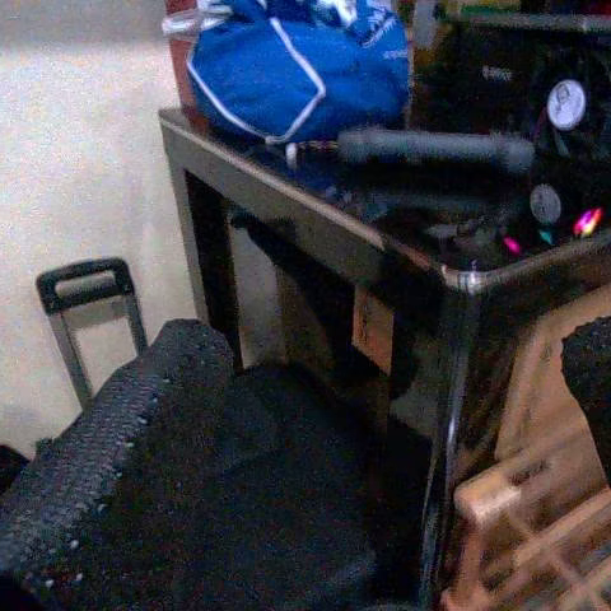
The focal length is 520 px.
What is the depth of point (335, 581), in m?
0.60
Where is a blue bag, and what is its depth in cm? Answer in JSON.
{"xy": [283, 70], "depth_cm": 58.5}
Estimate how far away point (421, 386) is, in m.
0.42
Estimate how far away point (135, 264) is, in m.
0.94
